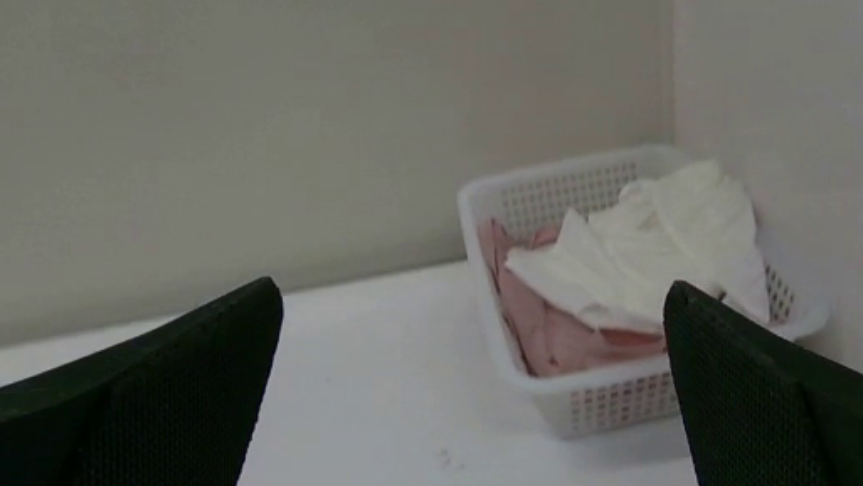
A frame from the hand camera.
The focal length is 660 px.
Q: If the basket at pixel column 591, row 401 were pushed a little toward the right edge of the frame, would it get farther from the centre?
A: yes
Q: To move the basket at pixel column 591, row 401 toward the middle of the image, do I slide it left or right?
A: left
